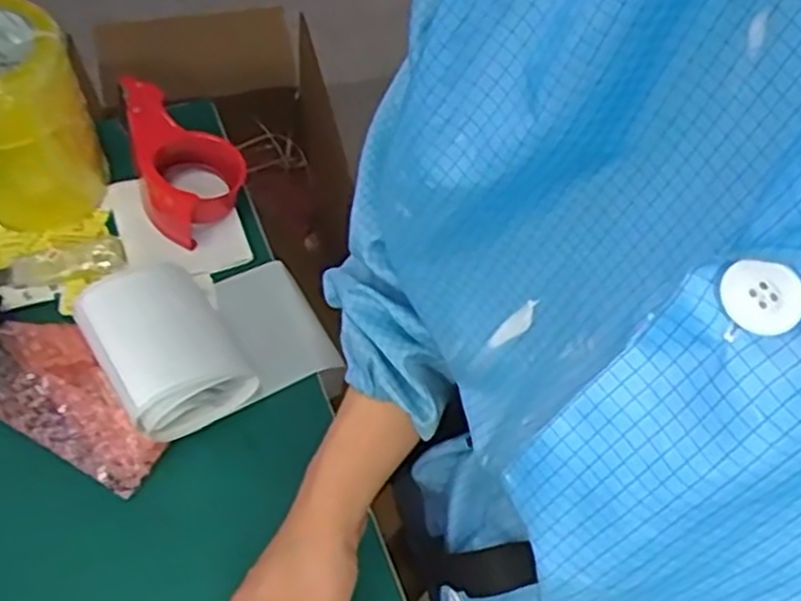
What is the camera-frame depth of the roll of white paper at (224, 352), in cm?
63.2
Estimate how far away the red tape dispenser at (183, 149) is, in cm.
72.4
